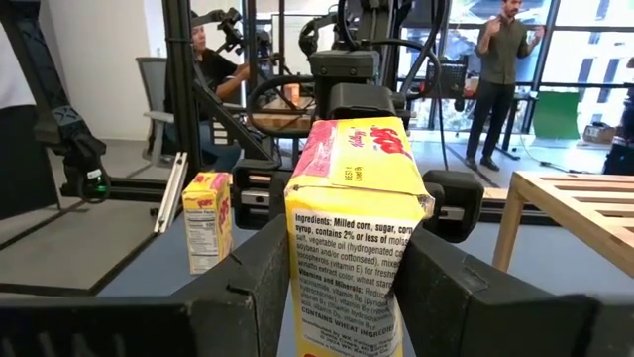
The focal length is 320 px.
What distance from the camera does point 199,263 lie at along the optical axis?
0.421 metres

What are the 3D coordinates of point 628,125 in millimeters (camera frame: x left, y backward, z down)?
(-2749, -2771, -433)

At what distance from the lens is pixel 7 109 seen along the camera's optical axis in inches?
84.47

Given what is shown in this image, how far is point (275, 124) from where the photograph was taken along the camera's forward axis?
1640mm

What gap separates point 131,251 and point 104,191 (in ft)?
0.827

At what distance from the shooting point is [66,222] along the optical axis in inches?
90.01

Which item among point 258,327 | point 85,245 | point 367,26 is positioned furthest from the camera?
point 85,245

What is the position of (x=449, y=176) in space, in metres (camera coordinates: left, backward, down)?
(-0.095, -0.225, 0.001)

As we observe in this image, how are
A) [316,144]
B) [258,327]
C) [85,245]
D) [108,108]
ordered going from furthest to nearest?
[108,108] → [85,245] → [316,144] → [258,327]

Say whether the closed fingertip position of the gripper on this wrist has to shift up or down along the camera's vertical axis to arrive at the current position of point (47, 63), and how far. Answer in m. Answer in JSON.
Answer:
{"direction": "up", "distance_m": 0.221}

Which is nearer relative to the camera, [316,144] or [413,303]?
[413,303]

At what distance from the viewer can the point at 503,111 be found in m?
3.336

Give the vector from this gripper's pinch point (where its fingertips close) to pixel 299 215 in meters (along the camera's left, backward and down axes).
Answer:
(0.015, 0.017, -0.007)

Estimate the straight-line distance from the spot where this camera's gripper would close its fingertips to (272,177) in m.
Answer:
0.127

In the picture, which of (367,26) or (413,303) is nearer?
(413,303)

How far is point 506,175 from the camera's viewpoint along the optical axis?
321.4cm

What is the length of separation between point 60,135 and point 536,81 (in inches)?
204.04

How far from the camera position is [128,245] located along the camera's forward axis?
6.658 feet

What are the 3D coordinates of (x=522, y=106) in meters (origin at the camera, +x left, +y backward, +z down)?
(-2.847, -4.347, -0.938)

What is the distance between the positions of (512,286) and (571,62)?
5456 millimetres

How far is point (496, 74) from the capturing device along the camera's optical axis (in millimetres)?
3183

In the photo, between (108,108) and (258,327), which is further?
(108,108)

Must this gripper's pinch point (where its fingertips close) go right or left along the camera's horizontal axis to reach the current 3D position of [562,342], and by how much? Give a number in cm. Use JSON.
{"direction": "right", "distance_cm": 2.1}

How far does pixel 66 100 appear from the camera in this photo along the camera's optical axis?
60.9 cm

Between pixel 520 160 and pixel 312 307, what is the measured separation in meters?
4.252

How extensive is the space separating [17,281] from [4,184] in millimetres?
962

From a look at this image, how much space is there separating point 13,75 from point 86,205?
103.1cm
